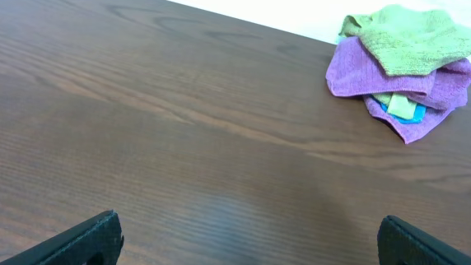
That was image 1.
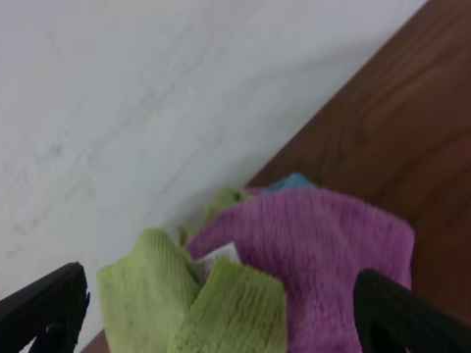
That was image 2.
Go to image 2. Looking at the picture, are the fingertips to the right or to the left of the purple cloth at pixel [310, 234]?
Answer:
Left
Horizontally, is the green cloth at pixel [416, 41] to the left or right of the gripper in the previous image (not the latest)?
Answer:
Right
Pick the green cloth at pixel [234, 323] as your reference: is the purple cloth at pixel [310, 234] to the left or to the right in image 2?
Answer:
Right
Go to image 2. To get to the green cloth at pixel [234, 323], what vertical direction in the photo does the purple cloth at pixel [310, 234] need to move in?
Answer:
Down
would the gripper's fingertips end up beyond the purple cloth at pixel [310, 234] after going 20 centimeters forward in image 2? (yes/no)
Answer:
Yes
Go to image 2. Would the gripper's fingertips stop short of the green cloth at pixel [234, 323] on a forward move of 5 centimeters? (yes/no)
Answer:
No
